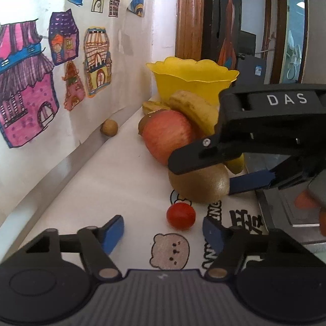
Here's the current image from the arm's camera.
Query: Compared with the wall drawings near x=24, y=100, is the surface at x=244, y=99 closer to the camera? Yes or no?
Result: Yes
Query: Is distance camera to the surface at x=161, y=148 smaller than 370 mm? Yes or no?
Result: Yes
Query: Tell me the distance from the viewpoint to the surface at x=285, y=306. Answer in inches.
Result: 1.3 in
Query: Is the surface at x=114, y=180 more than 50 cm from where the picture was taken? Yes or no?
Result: No
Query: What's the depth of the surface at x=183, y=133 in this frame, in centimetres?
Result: 20.4 cm
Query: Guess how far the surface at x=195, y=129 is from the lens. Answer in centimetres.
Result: 21.1 cm
